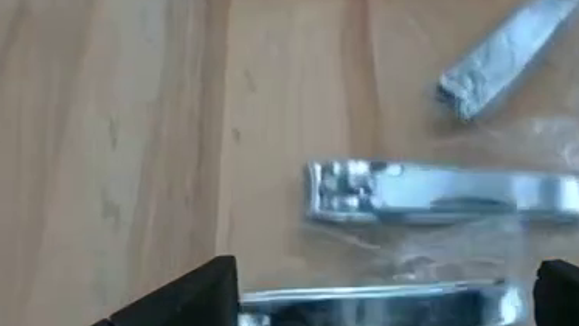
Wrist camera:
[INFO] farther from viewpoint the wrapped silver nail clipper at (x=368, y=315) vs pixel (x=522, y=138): pixel (x=522, y=138)
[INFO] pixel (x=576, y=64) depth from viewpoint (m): 0.147
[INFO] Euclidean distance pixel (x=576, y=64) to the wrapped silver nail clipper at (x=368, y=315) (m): 0.103
